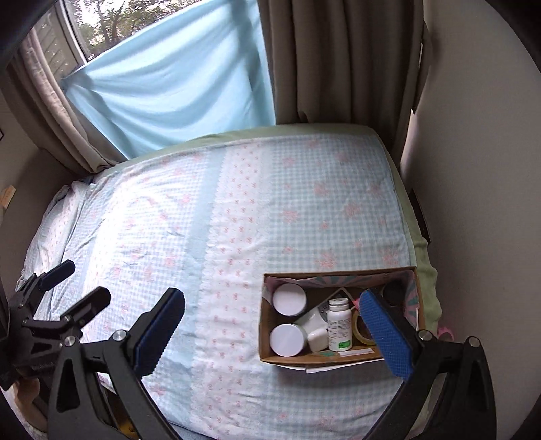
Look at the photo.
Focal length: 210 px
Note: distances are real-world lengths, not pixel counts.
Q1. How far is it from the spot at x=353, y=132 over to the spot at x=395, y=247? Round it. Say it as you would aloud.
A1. Forty-eight centimetres

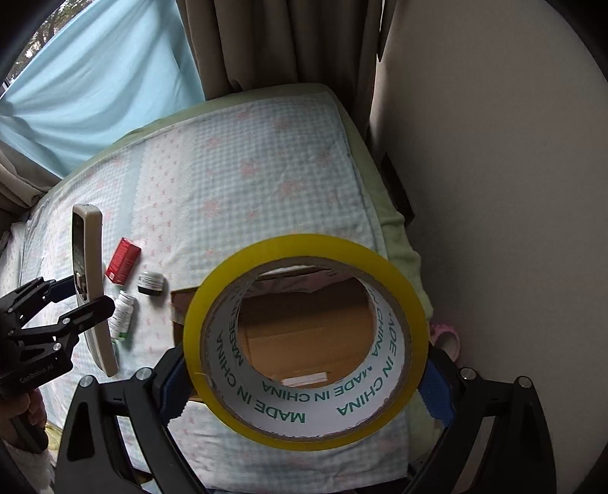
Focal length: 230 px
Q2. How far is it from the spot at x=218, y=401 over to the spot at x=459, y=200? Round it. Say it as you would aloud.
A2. Fifty-four centimetres

